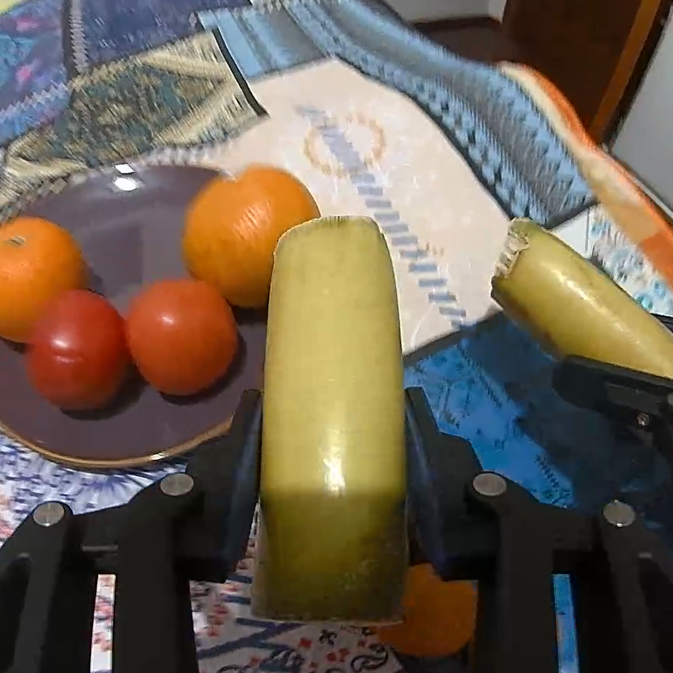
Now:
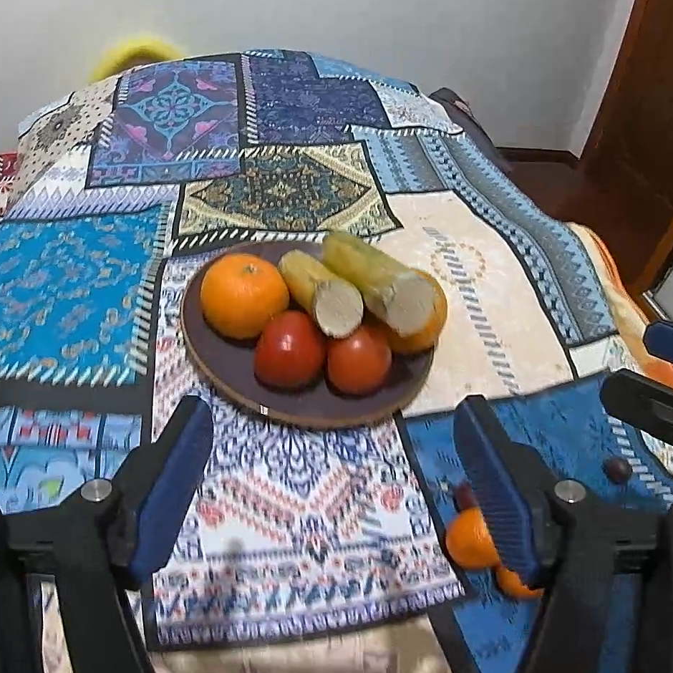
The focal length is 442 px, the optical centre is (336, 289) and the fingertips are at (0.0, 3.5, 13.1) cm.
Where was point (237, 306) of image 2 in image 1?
[4, 300]
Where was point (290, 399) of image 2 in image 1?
[104, 423]
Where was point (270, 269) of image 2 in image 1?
[48, 232]
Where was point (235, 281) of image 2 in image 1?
[0, 263]
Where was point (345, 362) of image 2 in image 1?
[146, 353]
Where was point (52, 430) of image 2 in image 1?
out of view
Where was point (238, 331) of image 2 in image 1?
[17, 333]
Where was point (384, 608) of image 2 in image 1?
out of view
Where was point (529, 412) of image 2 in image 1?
[487, 352]
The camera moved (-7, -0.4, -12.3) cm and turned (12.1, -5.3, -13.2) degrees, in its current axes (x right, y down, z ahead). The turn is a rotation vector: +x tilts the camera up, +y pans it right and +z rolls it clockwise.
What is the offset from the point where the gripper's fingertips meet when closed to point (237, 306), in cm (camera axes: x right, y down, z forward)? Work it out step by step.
In image 1: (4, 300)
Lens distortion: too large to triangulate
Estimated depth ≈ 29.2 cm
Right of the camera ≈ -6.7 cm
Down from the camera ≈ 1.2 cm
From the fingertips = (right, down, depth) − fingertips = (-6.7, 1.2, 29.2) − (0.0, 3.5, 13.1) = (-6.7, -2.3, 16.1) cm
Between the fingers? no
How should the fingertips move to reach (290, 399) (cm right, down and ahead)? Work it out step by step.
In image 1: (104, 423)
Lens distortion: too large to triangulate
Estimated depth ≈ 28.4 cm
Right of the camera ≈ -3.0 cm
Down from the camera ≈ 7.3 cm
From the fingertips = (right, down, depth) − fingertips = (-3.0, 7.3, 28.4) − (0.0, 3.5, 13.1) = (-3.0, 3.8, 15.3) cm
Between the fingers? no
